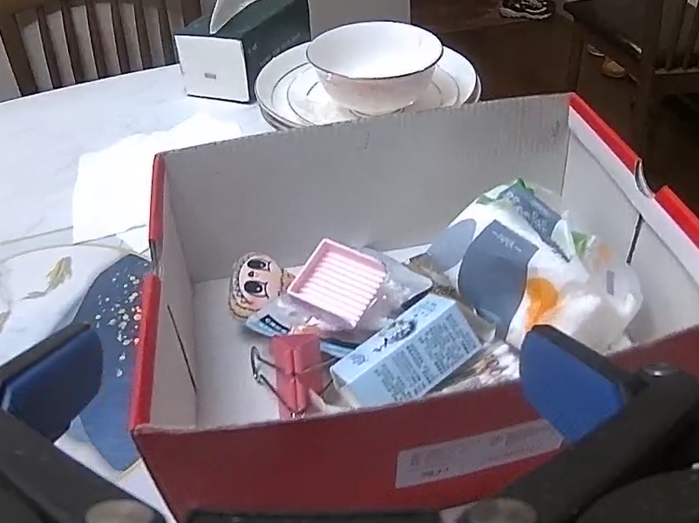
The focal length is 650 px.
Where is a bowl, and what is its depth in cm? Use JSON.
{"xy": [378, 50], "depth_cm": 57.5}
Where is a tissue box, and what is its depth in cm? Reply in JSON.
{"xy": [223, 62], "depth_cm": 64.8}
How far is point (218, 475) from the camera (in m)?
0.239
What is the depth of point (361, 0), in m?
1.471
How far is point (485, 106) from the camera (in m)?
0.405
